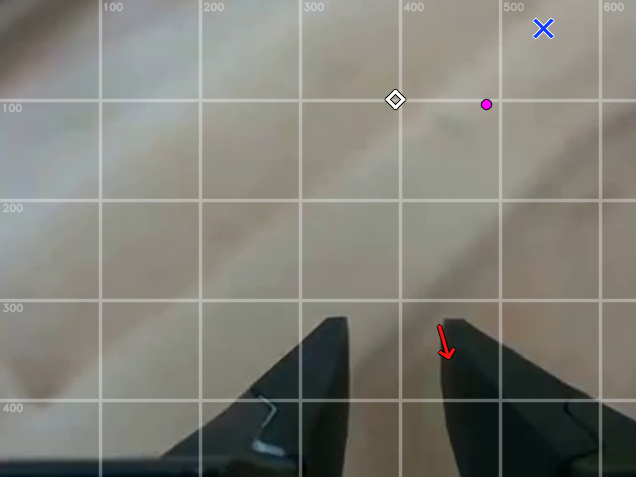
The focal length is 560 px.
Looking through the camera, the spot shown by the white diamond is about fifteen centimetres away.
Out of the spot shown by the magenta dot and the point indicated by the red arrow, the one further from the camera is the spot shown by the magenta dot.
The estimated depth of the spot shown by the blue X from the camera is sixteen centimetres.
